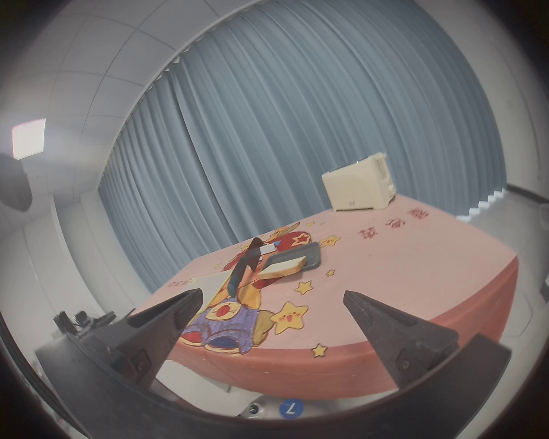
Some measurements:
I want to know how far the cream toaster at (360, 185) is from the spot at (187, 154).
1. 3743 millimetres 2. 2349 millimetres 3. 1474 millimetres 4. 925 millimetres
3
The dark grey plate at (307, 252) is how far from the knife at (240, 271)?
1. 55 millimetres 2. 98 millimetres 3. 172 millimetres
3
Looking at this photo, what's the depth of the knife at (240, 271)?
1. 2721 millimetres 2. 1360 millimetres 3. 680 millimetres 4. 340 millimetres
4
What's the distance from my viewpoint to the spot at (225, 208)?
1. 1295 millimetres 2. 279 millimetres 3. 466 millimetres 4. 776 millimetres
1
